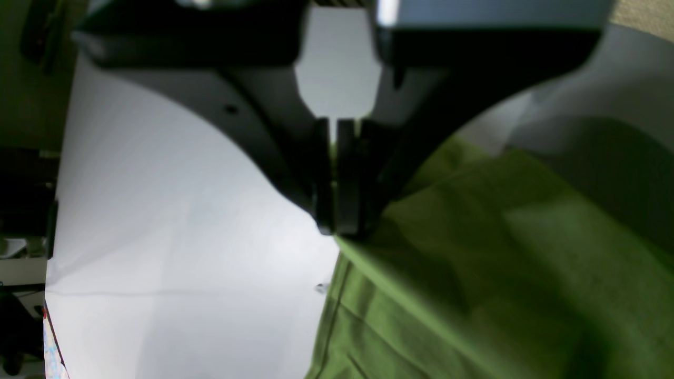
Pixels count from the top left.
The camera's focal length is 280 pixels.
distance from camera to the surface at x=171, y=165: 35cm
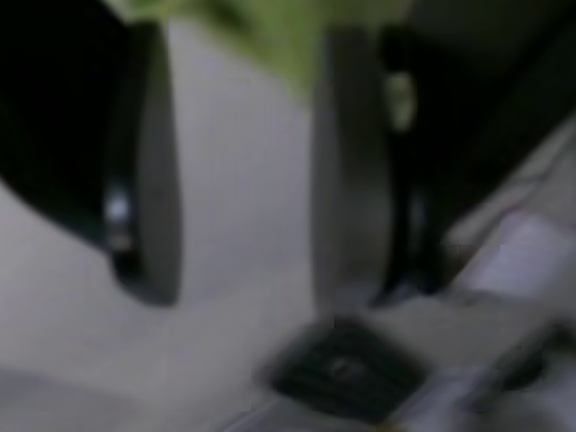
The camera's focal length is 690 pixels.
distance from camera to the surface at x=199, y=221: 52cm
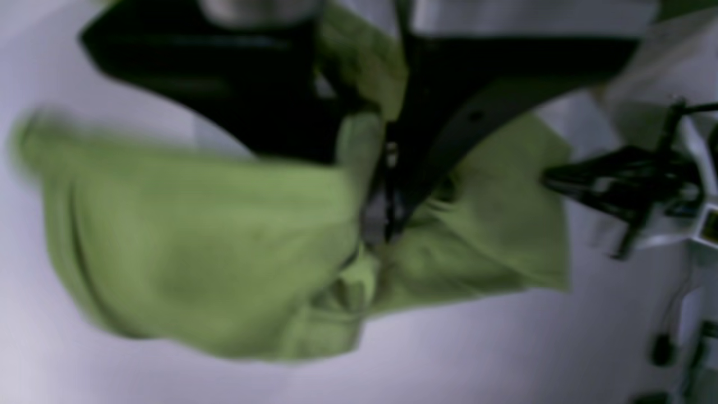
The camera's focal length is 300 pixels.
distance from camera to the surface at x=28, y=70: 12cm
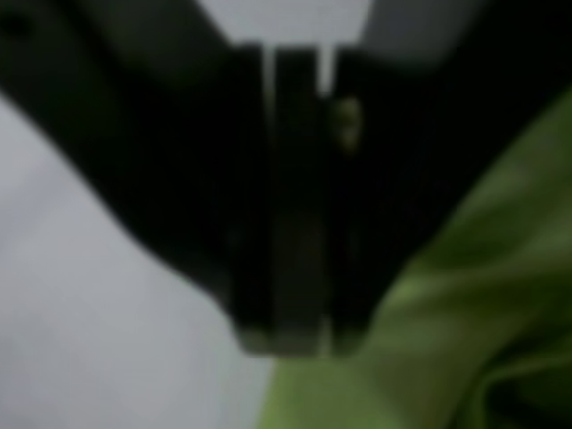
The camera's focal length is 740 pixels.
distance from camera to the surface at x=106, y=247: 21cm
